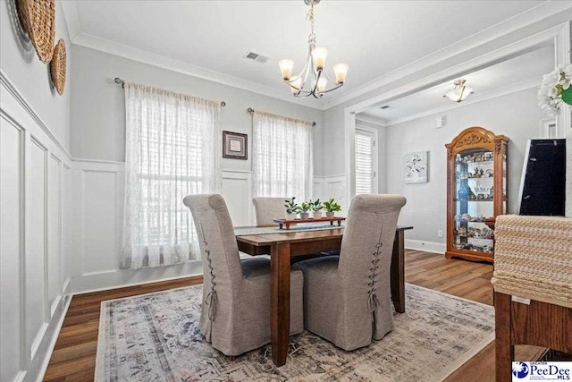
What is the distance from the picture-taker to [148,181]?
3.13 m

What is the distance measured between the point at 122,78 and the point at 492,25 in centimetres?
379

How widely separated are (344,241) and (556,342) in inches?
41.2

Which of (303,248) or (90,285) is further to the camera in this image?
(90,285)

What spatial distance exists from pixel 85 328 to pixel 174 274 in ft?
4.29

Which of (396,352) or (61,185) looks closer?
(396,352)

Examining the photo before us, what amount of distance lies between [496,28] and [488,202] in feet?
8.24

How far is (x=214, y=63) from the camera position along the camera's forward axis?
343 cm

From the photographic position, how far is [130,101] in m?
3.05

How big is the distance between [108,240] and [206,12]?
8.06ft

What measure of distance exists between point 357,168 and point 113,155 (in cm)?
408

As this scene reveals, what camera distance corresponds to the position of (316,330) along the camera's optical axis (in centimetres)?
190

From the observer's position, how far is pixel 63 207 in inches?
93.6

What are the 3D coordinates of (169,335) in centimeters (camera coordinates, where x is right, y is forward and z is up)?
(-81, 195, -100)

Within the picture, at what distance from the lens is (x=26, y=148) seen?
4.18ft

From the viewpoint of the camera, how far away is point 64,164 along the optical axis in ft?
7.93

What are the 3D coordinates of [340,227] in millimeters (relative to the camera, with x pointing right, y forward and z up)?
(474, 2412, -316)

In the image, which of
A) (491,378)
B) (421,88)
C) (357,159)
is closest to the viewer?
(491,378)

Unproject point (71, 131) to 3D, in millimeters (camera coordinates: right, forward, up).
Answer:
(-2150, 2795, 590)

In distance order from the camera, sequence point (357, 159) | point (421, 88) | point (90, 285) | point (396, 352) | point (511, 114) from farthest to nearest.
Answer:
point (357, 159) → point (511, 114) → point (421, 88) → point (90, 285) → point (396, 352)

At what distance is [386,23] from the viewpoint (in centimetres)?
263

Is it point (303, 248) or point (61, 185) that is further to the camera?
point (61, 185)

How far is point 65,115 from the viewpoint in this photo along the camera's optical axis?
2523 millimetres
